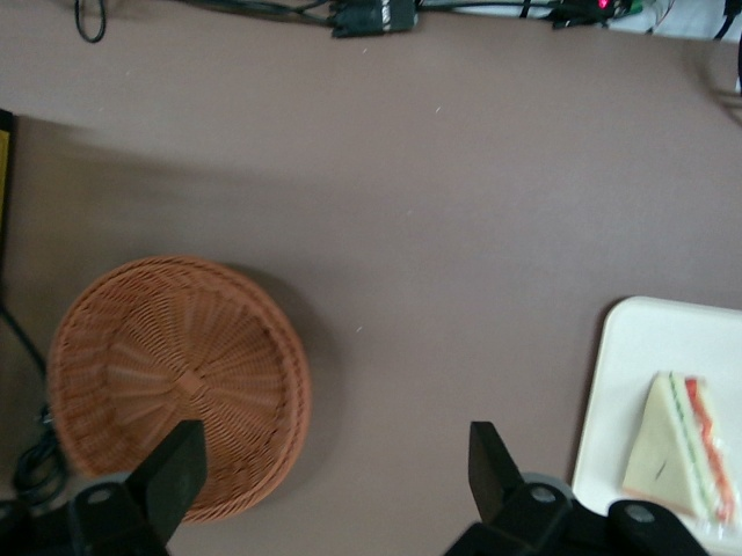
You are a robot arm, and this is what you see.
Operator: What's the image-vertical offset of the sandwich at (684, 446) from the gripper's line in the wrist camera (centimeters)? Digits only. Positive means down.
Robot: 14.9
Operator: how far till the fingertips are even with the basket at (174, 377)
Give it in centimeters. Digits only.
Robot: 34.5
Operator: How far is the sandwich at (684, 446) displaced sideways from the gripper fingers (centimeters)? Digits only. Positive means right.
Robot: 31.5
Operator: how far till the fingertips are even with the sandwich at (684, 446)
Give it in centimeters. Digits only.
Robot: 24.7
Operator: State whether the basket at (174, 377) appears left or right of the gripper.
Robot: left
Operator: Robot self-check: advance 53 centimeters in gripper direction; still short of the tray at (632, 383)? (yes/no)
Robot: No.
